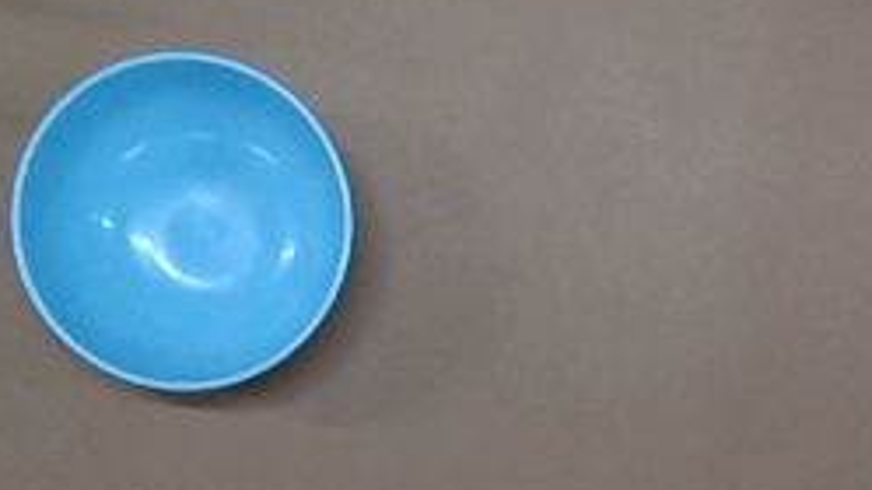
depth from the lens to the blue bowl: 23 inches
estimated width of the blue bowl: 5 inches
